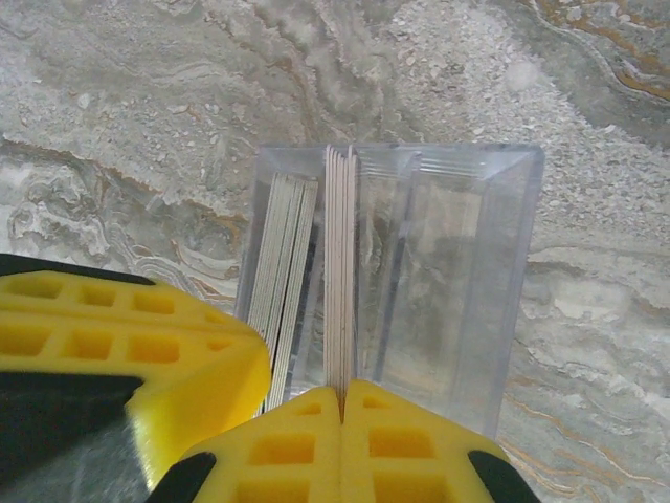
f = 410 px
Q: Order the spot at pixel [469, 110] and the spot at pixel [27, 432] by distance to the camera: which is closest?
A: The spot at pixel [27, 432]
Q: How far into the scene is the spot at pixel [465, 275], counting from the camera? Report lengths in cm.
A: About 16.9 centimetres
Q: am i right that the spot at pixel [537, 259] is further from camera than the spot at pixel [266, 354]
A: Yes
